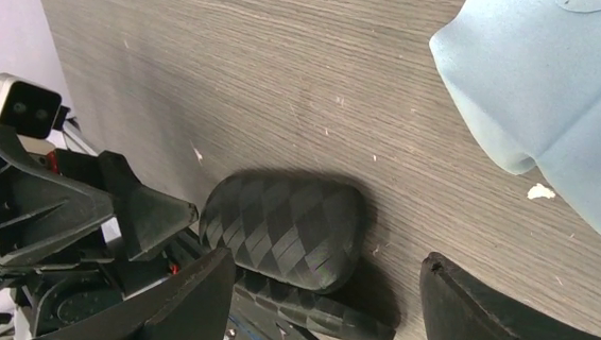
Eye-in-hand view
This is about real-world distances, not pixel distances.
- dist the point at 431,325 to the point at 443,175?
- 8.6 cm
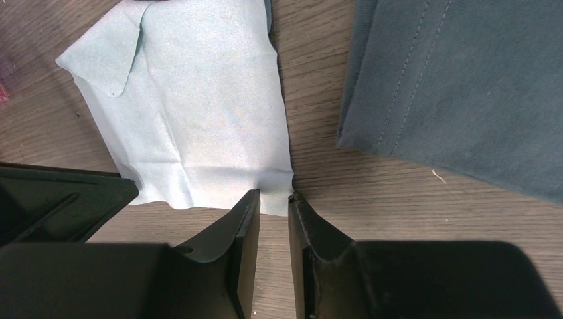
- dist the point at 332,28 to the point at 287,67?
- 2.3 cm
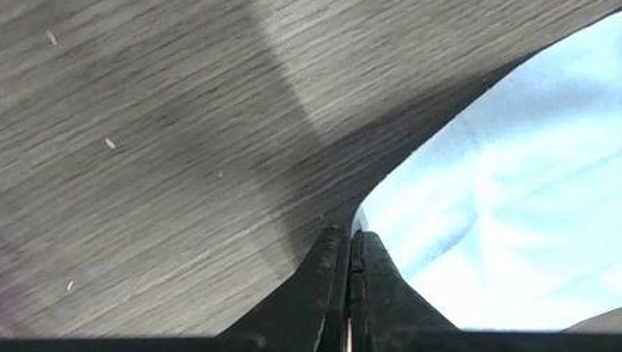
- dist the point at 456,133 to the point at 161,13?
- 8.8 cm
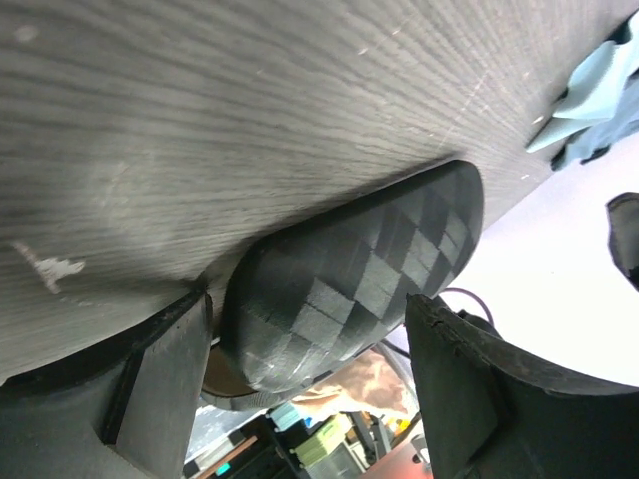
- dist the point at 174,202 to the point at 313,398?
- 81.2 cm
